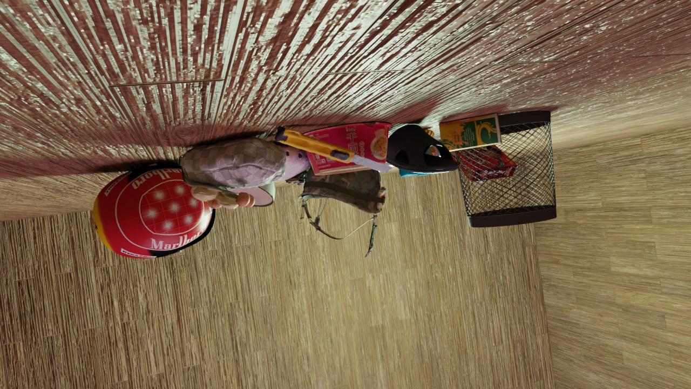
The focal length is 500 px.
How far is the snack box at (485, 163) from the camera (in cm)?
129.7
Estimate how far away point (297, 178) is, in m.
1.212
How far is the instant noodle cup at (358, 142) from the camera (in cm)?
93.8
